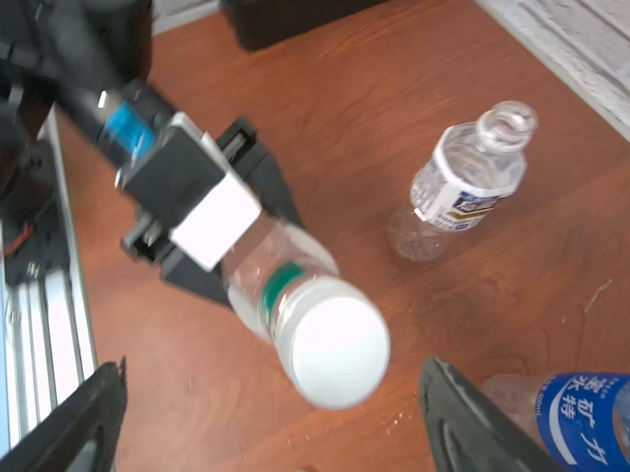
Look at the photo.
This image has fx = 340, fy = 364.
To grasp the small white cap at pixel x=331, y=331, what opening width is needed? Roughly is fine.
Approximately 0.04 m.
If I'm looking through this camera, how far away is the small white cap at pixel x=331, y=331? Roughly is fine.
Approximately 0.11 m.
